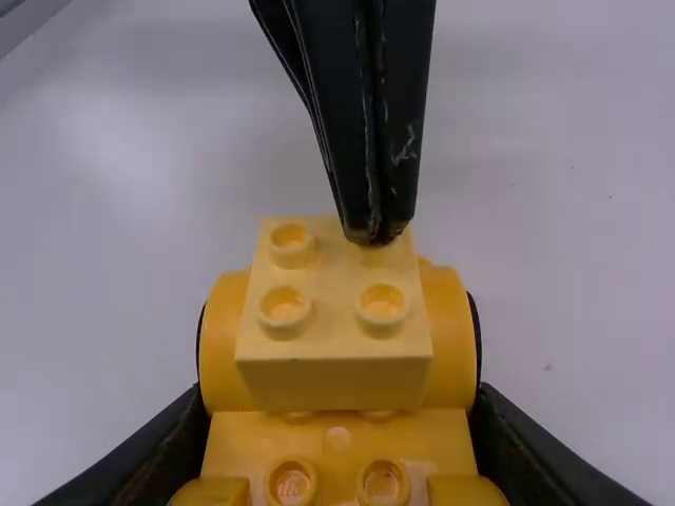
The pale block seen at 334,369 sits 3.1 cm from the gripper's fingertips.
